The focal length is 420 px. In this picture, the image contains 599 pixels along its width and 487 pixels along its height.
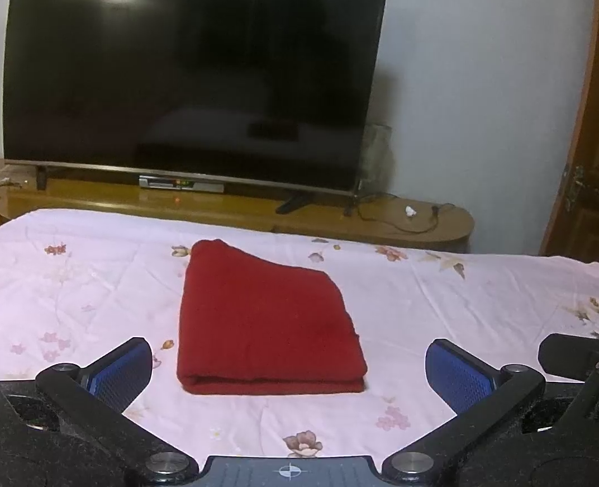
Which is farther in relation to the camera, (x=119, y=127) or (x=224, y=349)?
(x=119, y=127)

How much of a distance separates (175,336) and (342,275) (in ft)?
1.066

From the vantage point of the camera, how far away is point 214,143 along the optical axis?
1.196 m

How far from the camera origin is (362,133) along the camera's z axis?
3.989ft

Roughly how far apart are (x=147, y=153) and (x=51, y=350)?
0.879 m

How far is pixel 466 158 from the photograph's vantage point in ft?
5.091

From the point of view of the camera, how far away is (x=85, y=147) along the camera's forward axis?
3.807 ft

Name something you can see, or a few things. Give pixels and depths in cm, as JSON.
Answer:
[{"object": "red cloth", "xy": [268, 324], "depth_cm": 49.8}, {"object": "TV", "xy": [195, 73], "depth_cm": 110.2}]

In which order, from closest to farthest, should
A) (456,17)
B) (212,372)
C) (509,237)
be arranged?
(212,372)
(456,17)
(509,237)

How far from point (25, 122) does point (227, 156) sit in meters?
0.684

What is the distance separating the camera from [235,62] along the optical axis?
109.9cm

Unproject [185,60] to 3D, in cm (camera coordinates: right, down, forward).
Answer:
(-32.2, -52.1, 108.2)

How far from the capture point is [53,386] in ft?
0.264

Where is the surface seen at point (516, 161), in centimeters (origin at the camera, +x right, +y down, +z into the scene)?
(90.9, -34.0, 156.8)

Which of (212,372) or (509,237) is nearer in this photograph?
(212,372)

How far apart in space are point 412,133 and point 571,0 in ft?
3.228

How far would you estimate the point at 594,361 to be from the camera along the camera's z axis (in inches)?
5.18

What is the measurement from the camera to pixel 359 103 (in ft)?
3.853
